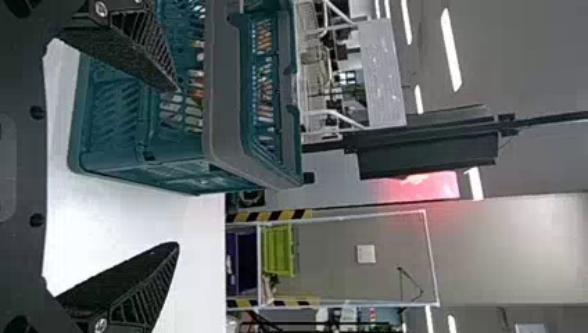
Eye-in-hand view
**Question:** What's the depth of pixel (x=316, y=158) in this frame?
A. 127 cm
B. 66 cm
C. 34 cm
D. 243 cm
**Answer:** D

**Question:** How far is pixel (x=186, y=182) from me, looking through this camera?
A. 103 cm
B. 54 cm
**Answer:** B

**Question:** how far pixel (x=556, y=71) from pixel (x=524, y=103)
A. 89 cm
B. 45 cm
C. 23 cm
D. 12 cm
**Answer:** B

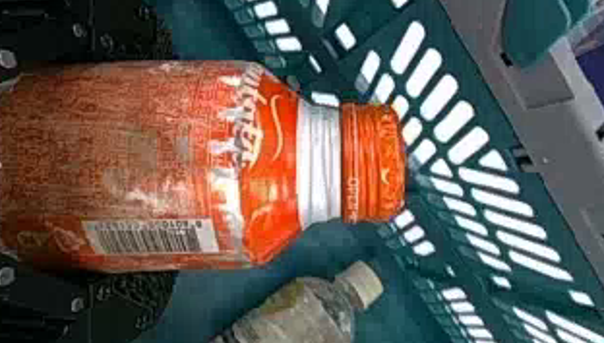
**Question:** What's the depth of pixel (x=192, y=142) in this frame?
A. 12 cm
B. 6 cm
C. 24 cm
**Answer:** A

**Question:** How far is pixel (x=297, y=121) from me, looking through this camera?
A. 22 cm
B. 38 cm
C. 13 cm
**Answer:** C

**Question:** how far pixel (x=337, y=159) from pixel (x=51, y=39)
A. 9 cm
B. 16 cm
C. 5 cm
**Answer:** A

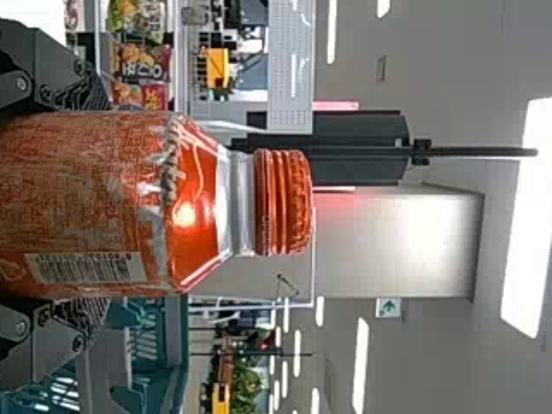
**Question:** What's the depth of pixel (x=102, y=61) in this frame?
A. 77 cm
B. 130 cm
**Answer:** B

**Question:** How far is pixel (x=399, y=385) from me, looking through this camera?
A. 355 cm
B. 43 cm
C. 87 cm
D. 176 cm
**Answer:** A

**Question:** how far pixel (x=321, y=107) from pixel (x=47, y=142)
A. 915 cm
B. 104 cm
C. 215 cm
D. 443 cm
**Answer:** C

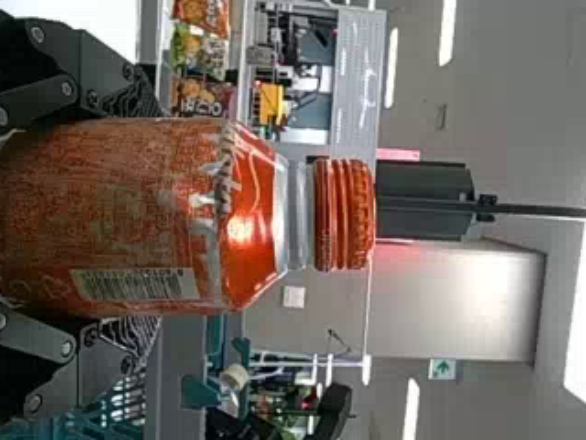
**Question:** What's the depth of pixel (x=515, y=347) in this frame?
A. 243 cm
B. 380 cm
C. 929 cm
D. 594 cm
**Answer:** A

**Question:** How far is pixel (x=585, y=26) from me, looking through this camera?
A. 775 cm
B. 225 cm
C. 340 cm
D. 513 cm
**Answer:** B

**Question:** how far pixel (x=515, y=347) from pixel (x=570, y=147)
A. 127 cm
B. 249 cm
**Answer:** A

